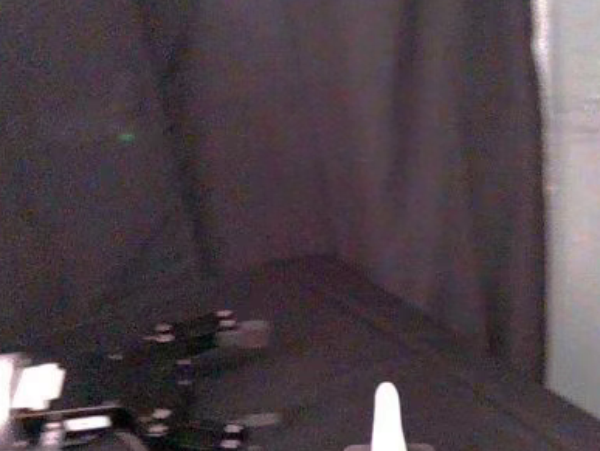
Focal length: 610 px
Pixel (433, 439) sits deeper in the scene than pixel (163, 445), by 113 millimeters.
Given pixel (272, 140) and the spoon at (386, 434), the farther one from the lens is pixel (272, 140).
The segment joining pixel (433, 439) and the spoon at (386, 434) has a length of 351 millimeters.
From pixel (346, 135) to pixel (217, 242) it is 234 millimeters.
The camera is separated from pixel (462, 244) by 896 millimeters.
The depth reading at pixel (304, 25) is 798 millimeters.
